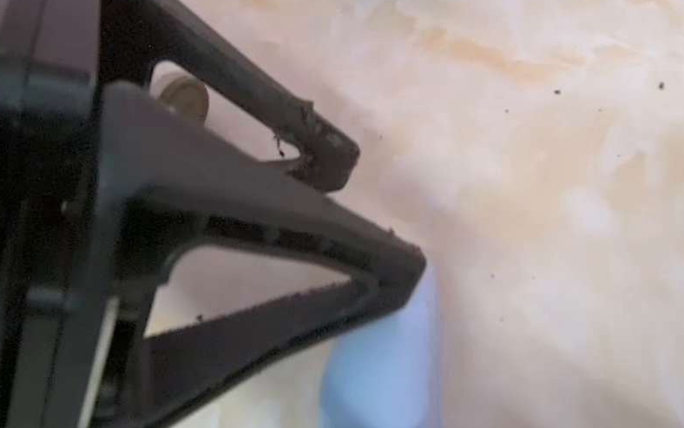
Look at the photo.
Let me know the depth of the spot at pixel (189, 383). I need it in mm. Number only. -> 114
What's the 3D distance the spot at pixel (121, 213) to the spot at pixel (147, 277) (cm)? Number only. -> 1.3
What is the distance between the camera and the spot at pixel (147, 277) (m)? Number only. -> 0.086
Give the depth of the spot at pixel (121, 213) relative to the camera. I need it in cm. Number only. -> 7.6
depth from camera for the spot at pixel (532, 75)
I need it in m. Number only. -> 0.209
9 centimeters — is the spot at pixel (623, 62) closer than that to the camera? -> no
